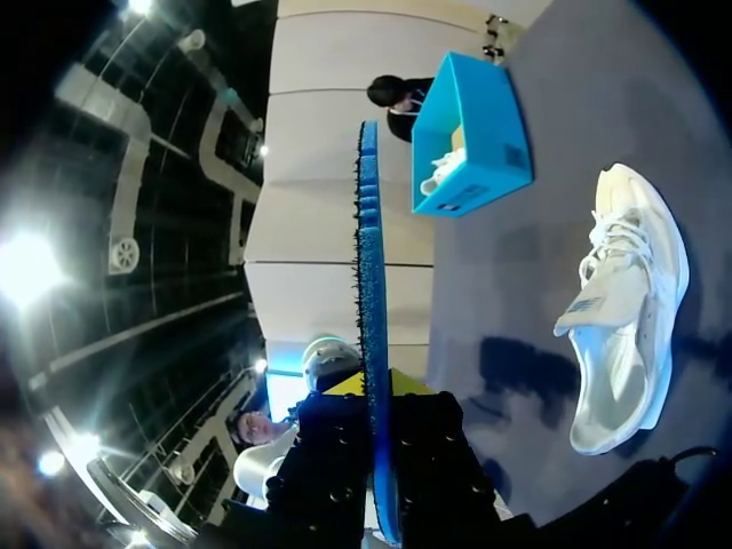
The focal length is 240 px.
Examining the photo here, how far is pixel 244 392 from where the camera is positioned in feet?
16.29

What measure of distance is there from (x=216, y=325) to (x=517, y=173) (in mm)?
5485

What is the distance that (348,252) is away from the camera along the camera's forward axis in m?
1.64

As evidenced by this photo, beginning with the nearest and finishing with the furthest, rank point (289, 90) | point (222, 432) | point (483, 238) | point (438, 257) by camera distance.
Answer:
1. point (483, 238)
2. point (438, 257)
3. point (289, 90)
4. point (222, 432)

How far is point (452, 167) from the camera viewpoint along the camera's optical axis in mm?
478

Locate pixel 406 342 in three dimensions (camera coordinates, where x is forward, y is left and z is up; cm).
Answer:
(203.4, -21.7, -53.0)

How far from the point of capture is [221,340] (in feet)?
14.21

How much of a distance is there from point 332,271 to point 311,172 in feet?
2.83

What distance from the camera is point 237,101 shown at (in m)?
3.37

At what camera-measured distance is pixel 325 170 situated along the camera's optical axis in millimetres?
1771

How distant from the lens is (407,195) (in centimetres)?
180.7

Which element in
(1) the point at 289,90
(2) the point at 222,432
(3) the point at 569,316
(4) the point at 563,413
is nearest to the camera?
(3) the point at 569,316

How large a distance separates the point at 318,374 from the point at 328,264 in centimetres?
139.2

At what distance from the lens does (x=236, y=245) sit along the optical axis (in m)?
4.76

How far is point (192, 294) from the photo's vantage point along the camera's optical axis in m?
3.51

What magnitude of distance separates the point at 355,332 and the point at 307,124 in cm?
176.3

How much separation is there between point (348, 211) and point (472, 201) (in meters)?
1.33

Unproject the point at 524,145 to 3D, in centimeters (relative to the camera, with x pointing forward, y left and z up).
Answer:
(33.3, -26.1, 24.8)

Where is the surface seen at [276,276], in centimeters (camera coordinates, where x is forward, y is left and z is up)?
(162.9, 76.2, 3.7)

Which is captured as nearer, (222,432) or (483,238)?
(483,238)

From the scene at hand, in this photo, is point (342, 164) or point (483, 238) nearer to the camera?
point (483, 238)

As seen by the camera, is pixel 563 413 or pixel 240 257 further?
pixel 240 257

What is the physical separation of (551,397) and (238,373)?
20.633ft
